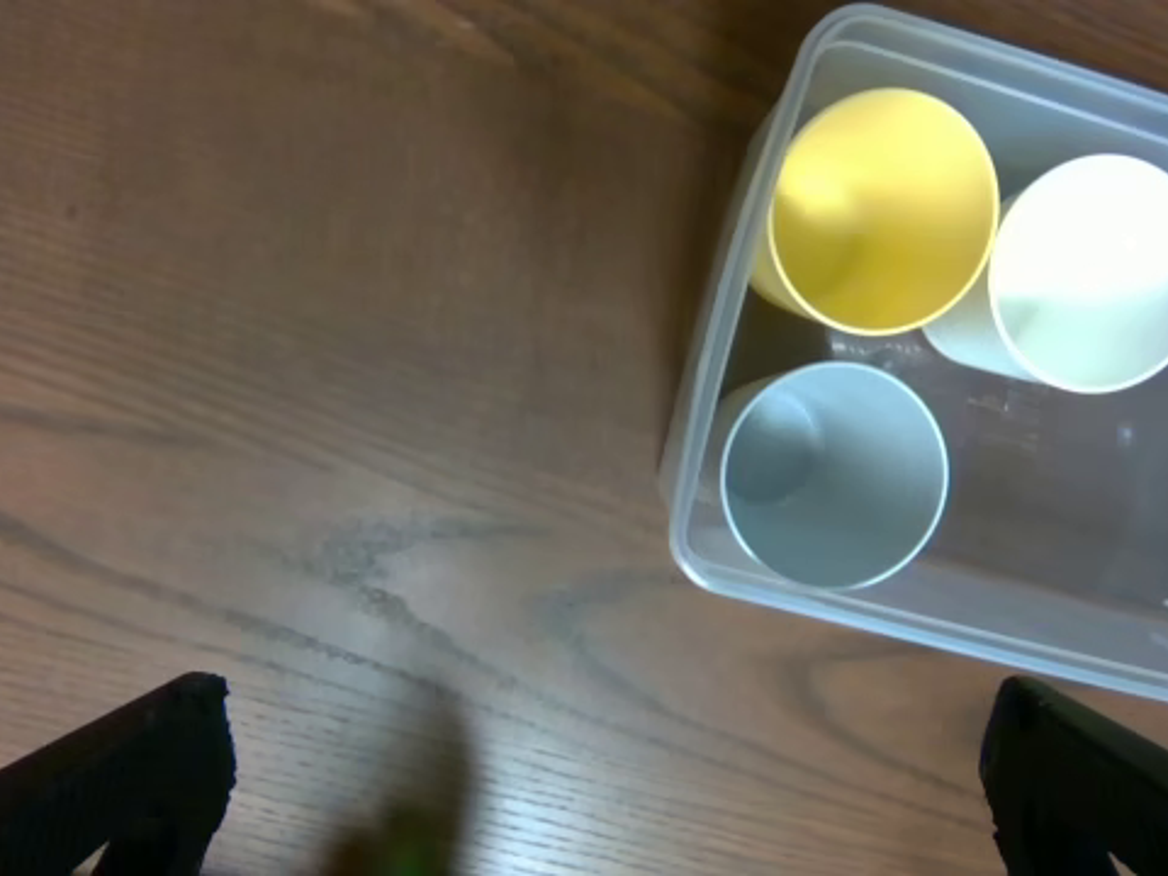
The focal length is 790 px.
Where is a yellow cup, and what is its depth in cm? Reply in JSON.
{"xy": [874, 246], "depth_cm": 32.7}
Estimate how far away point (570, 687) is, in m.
0.350
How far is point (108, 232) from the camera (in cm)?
31.3
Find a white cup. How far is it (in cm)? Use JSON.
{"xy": [1074, 317], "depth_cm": 27.5}
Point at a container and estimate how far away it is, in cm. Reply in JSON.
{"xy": [1140, 563], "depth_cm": 36.6}
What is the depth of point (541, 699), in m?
0.349
